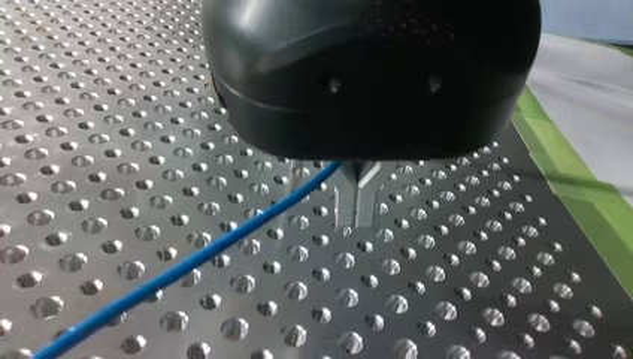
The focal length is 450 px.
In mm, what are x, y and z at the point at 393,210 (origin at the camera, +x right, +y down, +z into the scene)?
(36, 8, 224)

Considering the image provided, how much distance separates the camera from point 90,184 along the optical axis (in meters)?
0.195

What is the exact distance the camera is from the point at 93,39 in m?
0.311

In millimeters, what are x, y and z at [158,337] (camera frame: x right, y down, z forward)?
(-52, 46, 145)

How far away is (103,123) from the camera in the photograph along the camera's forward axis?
0.769 ft

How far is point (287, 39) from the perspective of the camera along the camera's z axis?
0.244 feet

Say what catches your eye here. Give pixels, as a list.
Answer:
- blue cable (185, 262)

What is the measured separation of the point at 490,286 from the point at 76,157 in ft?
0.633

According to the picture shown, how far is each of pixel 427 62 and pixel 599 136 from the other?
0.357 meters

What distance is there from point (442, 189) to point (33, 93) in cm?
22.6

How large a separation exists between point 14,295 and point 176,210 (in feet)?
0.214

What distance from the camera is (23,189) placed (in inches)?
7.27

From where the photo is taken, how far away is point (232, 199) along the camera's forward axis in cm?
21.0

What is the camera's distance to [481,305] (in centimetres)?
18.5

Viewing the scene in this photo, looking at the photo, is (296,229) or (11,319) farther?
(296,229)

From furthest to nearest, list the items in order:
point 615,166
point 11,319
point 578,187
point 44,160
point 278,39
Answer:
point 615,166
point 578,187
point 44,160
point 11,319
point 278,39

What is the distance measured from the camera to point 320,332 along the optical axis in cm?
15.8

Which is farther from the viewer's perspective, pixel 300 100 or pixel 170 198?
pixel 170 198
